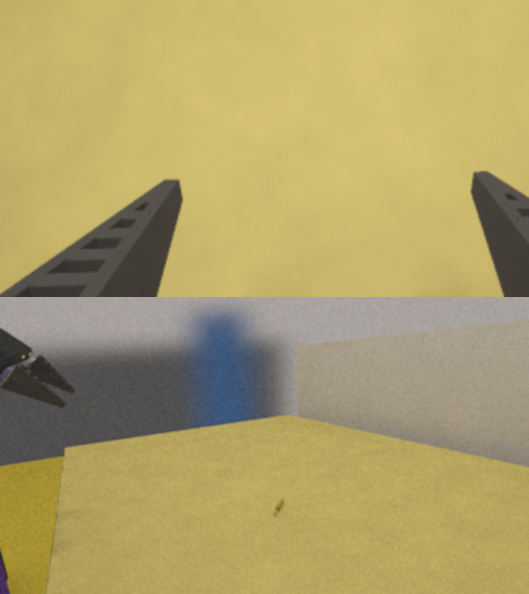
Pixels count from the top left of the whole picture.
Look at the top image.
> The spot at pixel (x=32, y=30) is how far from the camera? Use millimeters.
427 mm
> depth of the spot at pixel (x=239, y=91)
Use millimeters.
369 mm
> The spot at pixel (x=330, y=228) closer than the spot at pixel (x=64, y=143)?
yes
